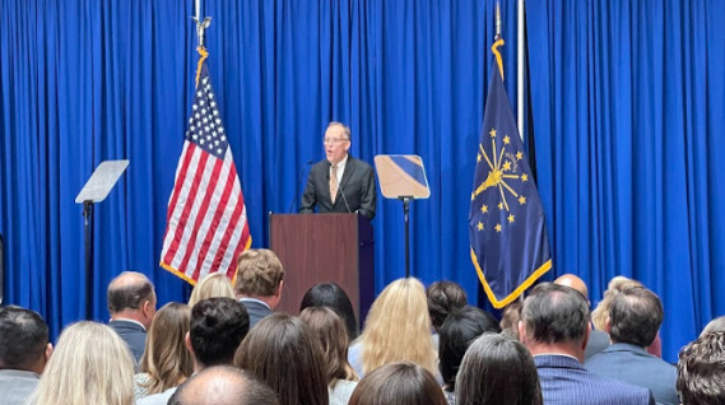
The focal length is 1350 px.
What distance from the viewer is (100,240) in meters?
10.7

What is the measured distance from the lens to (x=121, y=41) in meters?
10.7

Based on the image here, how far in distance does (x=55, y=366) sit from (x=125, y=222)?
7.10m

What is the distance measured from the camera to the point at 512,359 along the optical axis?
3100 millimetres

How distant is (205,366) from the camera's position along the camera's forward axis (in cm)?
418

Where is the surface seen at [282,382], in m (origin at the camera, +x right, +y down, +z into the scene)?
(-0.21, 0.47, 3.50)

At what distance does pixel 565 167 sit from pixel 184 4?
325cm

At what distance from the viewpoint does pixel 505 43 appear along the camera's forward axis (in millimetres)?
9927

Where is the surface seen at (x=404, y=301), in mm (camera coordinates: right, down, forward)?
(156, 368, 5016)

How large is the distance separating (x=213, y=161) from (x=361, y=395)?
7.45 metres

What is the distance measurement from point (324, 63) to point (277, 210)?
1.20 meters

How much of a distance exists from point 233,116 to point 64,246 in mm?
1730

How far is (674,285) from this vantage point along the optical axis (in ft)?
31.8

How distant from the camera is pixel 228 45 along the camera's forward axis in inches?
412

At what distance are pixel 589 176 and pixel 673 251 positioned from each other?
0.81 metres

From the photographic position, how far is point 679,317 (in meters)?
9.70

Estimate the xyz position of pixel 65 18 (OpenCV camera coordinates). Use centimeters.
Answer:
(-239, -148, 1078)

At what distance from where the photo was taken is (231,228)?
9.92 m
